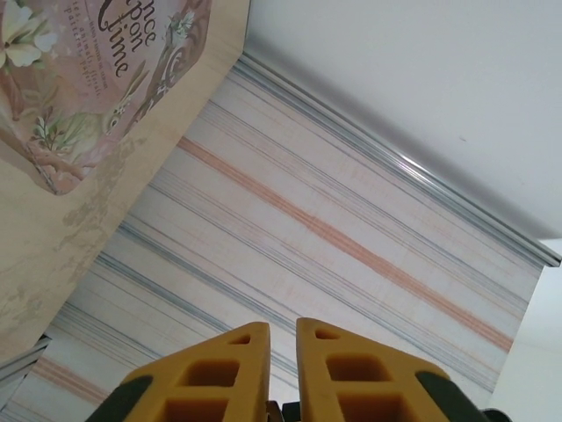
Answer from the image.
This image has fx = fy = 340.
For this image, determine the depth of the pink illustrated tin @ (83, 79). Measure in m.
around 0.179 meters
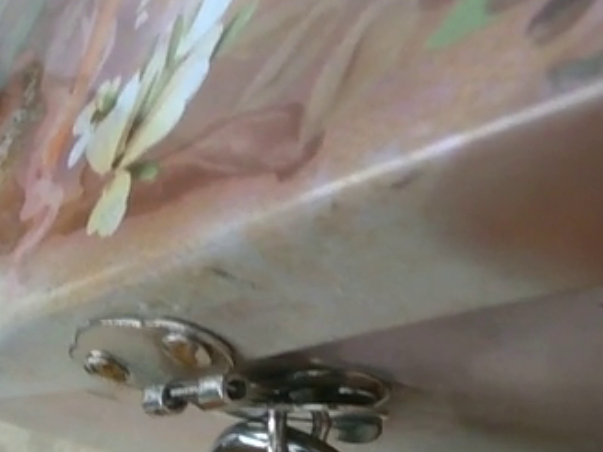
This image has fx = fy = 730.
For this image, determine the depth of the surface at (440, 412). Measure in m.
around 0.089 meters
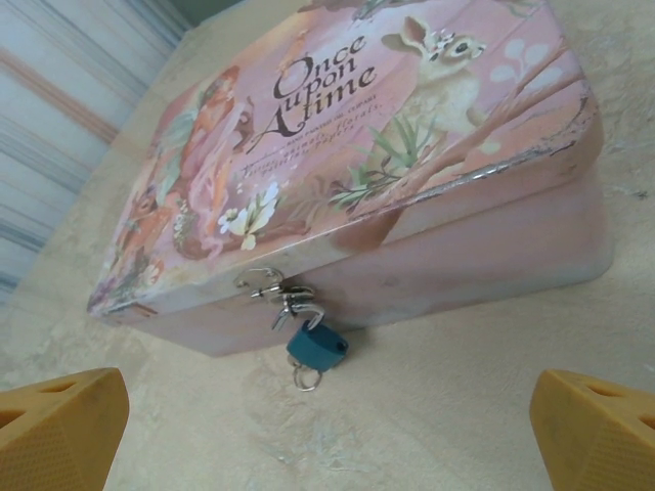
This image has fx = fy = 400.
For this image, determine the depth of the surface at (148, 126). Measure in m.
around 0.601 meters
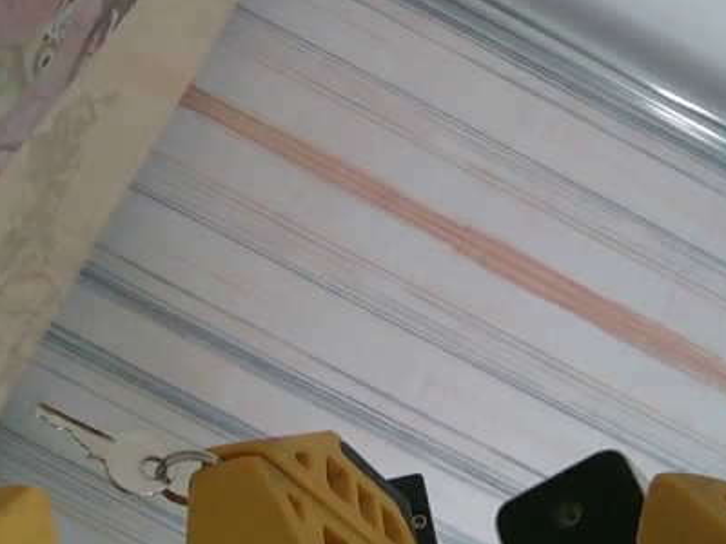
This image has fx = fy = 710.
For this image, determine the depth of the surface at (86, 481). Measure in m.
around 0.725 meters
